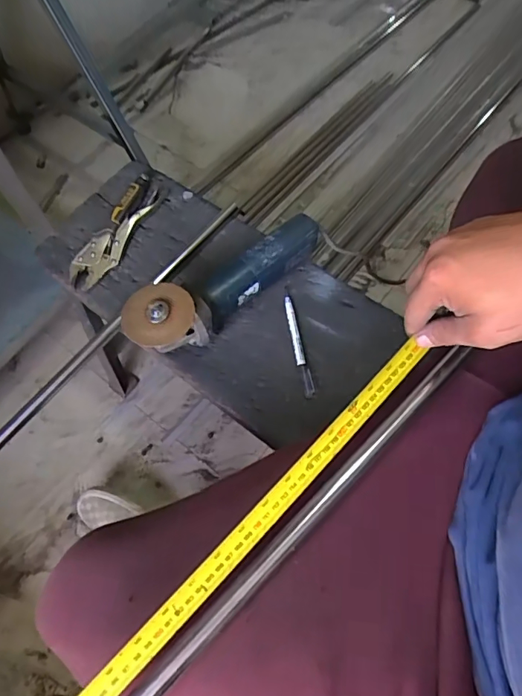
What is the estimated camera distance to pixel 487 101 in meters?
1.251

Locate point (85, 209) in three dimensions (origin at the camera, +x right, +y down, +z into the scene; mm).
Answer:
(-286, -225, 794)

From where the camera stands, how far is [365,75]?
131.5 centimetres

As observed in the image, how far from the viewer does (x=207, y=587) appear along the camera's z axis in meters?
0.356

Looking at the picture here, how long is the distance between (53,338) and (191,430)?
1.312 feet

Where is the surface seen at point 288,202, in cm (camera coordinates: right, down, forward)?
(6.9, -37.0, 124.2)

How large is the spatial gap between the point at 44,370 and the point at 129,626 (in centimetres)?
85.5

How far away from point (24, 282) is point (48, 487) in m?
0.426

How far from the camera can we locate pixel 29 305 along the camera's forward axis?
101.6 cm

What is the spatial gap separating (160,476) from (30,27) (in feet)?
3.329

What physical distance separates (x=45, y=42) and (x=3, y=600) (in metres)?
1.170

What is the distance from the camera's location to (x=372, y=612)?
35.8cm

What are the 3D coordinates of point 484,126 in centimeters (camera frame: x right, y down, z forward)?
(56.5, -55.9, 123.4)

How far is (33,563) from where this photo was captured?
3.057ft

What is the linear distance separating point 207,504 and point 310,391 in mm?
249

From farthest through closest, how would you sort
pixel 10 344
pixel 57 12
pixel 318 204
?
pixel 318 204
pixel 10 344
pixel 57 12

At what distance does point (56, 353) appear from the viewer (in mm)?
1119

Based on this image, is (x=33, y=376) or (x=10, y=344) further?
(x=33, y=376)

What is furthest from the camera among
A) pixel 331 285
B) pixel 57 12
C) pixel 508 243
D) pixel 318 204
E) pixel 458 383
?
pixel 318 204

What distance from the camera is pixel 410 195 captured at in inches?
47.19

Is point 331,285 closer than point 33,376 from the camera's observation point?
Yes

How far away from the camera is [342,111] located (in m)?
1.304

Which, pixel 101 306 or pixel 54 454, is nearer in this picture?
pixel 101 306
